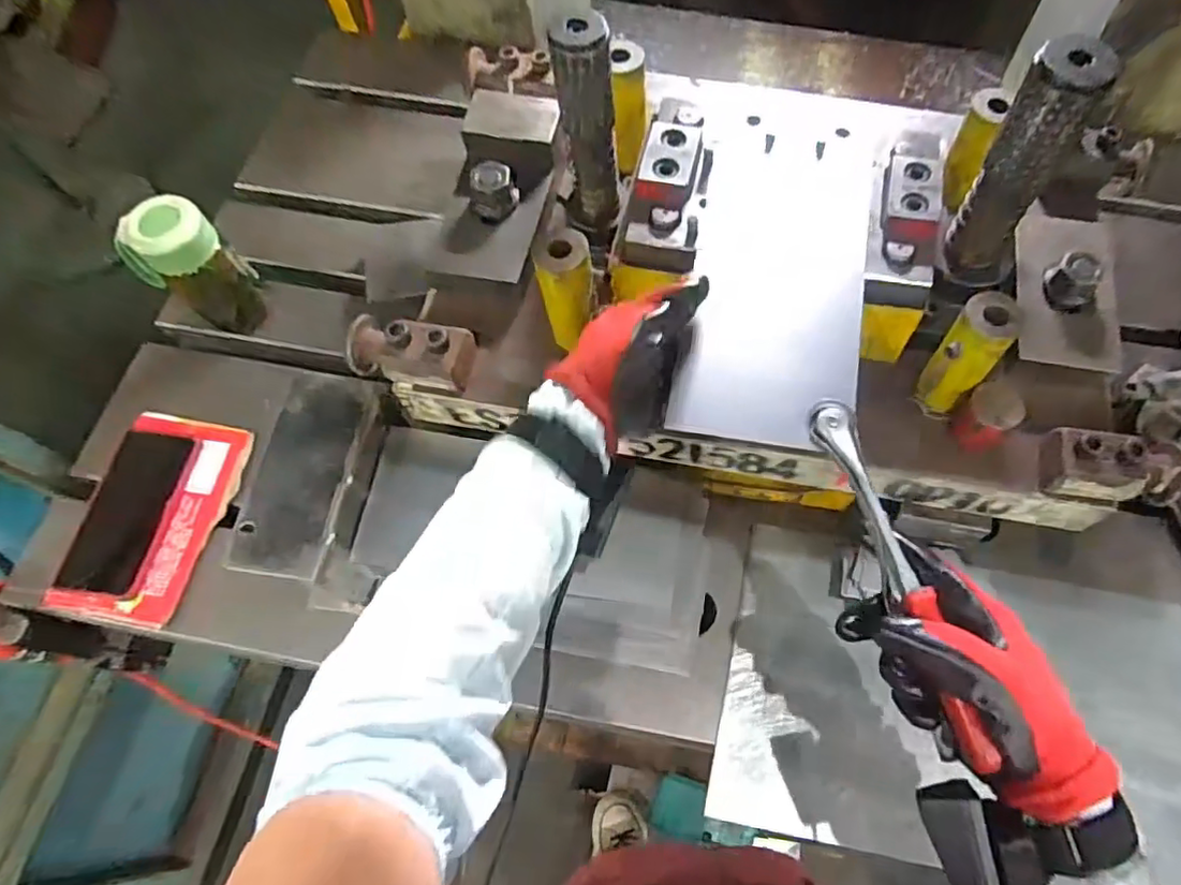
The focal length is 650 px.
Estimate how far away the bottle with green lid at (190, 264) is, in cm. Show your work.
Endpoints: (131, 208), (254, 331)
True size: about 17.4 cm
Apparent size = sqrt((254 - 131)^2 + (331 - 208)^2) = 174 px
Distance = focal length * true size / apparent size = 650 * 17.4 / 174 = 65.0 cm
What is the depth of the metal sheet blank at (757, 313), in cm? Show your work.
Endpoints: (808, 145), (766, 446)
True size: about 21.4 cm
Apparent size = sqrt((808 - 766)^2 + (446 - 145)^2) = 304 px
Distance = focal length * true size / apparent size = 650 * 21.4 / 304 = 45.8 cm
